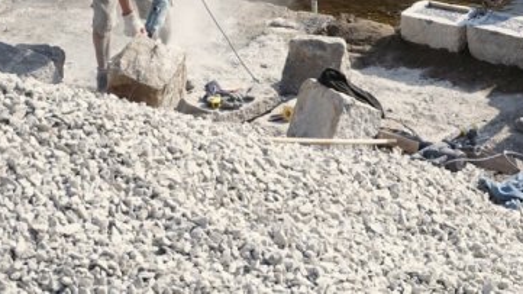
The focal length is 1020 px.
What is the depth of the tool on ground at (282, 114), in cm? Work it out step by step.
Opposite edges: (270, 115), (292, 115)
Actual span ≈ 15.6 cm
Span in the image = 292 − 270 = 22 px
Distance from the camera = focal length × actual span / span in the image = 1020 × 15.6 / 22 = 723.3 cm
